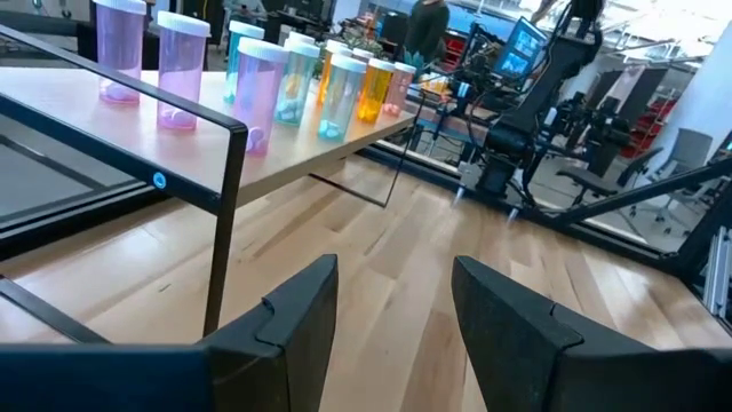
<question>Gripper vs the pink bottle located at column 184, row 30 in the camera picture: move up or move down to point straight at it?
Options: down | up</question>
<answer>up</answer>
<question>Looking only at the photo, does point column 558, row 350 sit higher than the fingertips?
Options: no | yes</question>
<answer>no</answer>
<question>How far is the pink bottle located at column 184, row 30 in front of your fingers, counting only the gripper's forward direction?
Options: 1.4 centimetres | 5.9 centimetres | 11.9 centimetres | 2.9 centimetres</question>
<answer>11.9 centimetres</answer>
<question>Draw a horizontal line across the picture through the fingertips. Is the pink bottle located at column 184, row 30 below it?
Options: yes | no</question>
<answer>no</answer>
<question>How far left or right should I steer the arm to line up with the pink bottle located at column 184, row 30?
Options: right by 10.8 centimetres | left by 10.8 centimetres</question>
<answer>left by 10.8 centimetres</answer>
